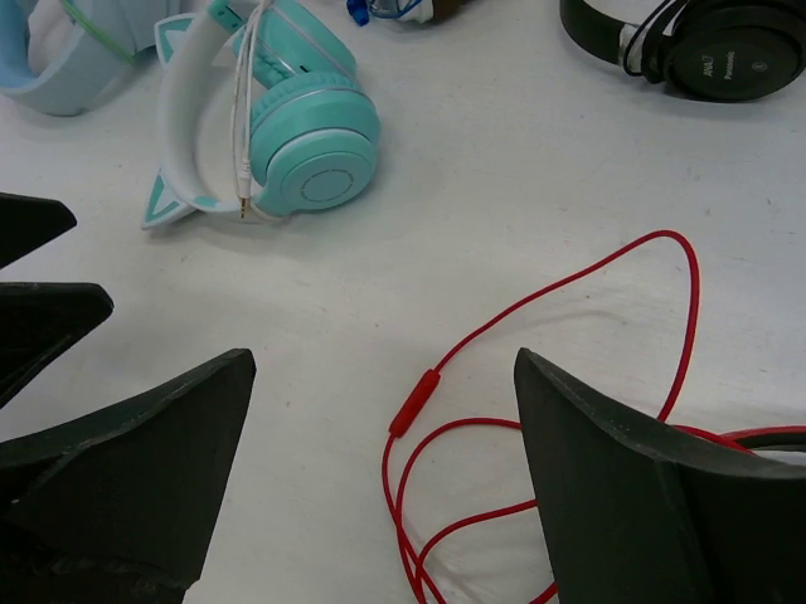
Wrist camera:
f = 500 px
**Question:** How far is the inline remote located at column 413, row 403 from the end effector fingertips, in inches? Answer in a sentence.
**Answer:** The inline remote located at column 413, row 403 is located 5.2 inches from the end effector's fingertips.

